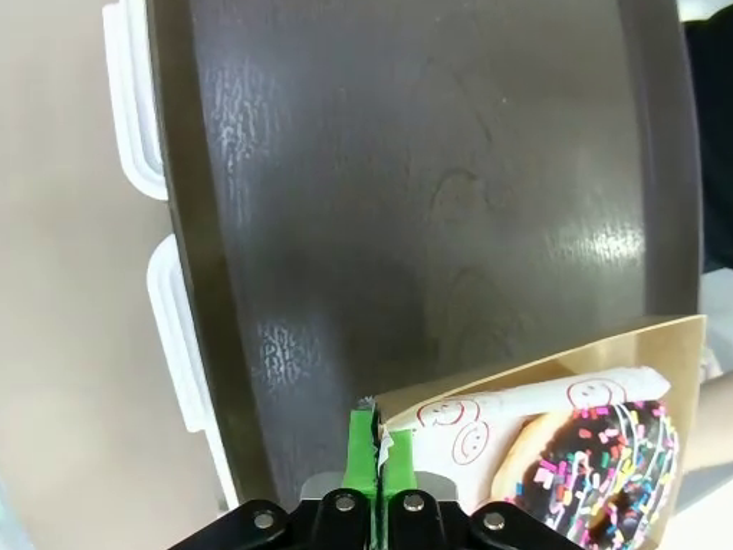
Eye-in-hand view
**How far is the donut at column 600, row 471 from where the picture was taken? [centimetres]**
15.6cm

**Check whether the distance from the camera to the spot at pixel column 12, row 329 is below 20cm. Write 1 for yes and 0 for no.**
0

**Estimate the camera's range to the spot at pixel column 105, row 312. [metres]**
0.432m

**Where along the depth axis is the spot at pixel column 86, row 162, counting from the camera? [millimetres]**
405mm

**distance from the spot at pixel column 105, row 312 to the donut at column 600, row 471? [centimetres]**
42.1cm

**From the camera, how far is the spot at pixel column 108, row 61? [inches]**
14.5in

